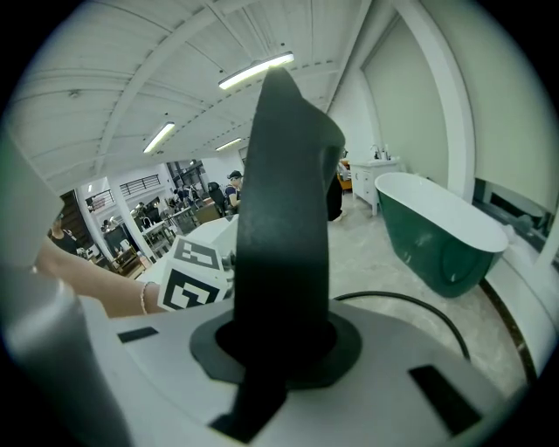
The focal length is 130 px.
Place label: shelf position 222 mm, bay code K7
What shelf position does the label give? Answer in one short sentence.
The label gives a shelf position of 222 mm.
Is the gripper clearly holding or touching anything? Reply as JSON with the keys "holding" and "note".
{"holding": "unclear", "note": "a tall black piece stands in front of the camera, but it may be part of the gripper"}
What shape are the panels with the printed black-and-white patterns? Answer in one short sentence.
The panels look roughly square.
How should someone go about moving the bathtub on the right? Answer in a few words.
Lift it with several people.
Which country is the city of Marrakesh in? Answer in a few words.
Morocco
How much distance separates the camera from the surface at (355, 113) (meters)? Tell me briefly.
2.14 meters from the camera.
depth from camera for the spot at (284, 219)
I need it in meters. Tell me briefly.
I'd say 0.06 meters.
